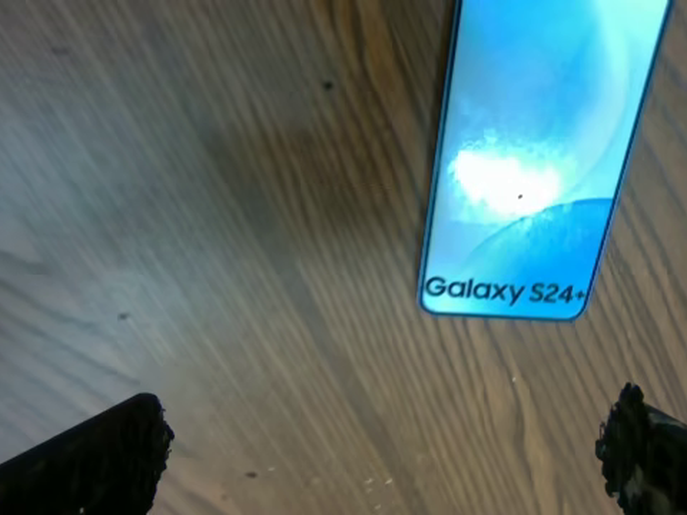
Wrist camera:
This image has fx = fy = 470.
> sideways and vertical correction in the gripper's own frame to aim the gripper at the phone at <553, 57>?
6 centimeters right; 6 centimeters up
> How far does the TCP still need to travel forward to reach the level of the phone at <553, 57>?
11 centimeters
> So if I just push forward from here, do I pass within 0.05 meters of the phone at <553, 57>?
nope
